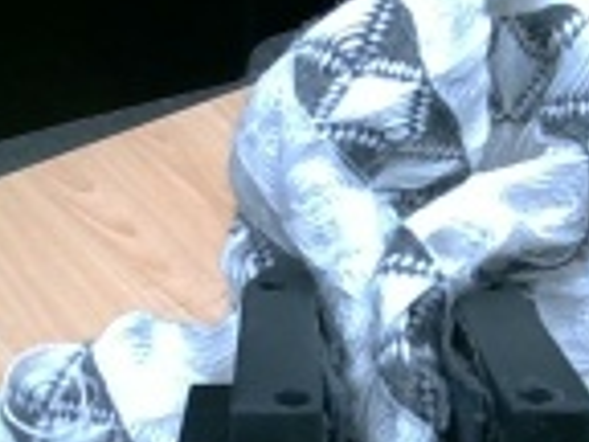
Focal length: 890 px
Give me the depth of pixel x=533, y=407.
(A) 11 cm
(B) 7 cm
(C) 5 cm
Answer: (B) 7 cm
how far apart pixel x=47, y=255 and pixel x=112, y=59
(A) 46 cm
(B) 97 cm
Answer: (B) 97 cm
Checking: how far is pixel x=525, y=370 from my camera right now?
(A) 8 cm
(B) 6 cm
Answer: (A) 8 cm
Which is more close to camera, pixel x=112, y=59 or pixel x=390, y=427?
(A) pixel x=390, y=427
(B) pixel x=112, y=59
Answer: (A) pixel x=390, y=427
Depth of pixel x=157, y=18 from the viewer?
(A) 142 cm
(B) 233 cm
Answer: (A) 142 cm
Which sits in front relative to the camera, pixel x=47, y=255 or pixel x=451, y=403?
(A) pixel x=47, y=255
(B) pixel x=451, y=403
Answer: (B) pixel x=451, y=403
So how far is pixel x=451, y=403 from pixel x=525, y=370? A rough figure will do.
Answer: 1 cm.
